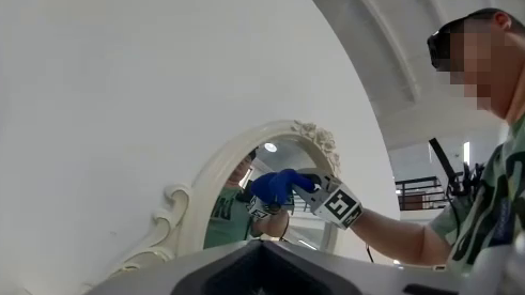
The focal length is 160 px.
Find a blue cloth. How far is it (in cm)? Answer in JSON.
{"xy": [273, 187], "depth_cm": 40.4}
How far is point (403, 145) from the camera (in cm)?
390.0
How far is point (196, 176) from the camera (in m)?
0.343
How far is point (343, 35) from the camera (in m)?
3.338
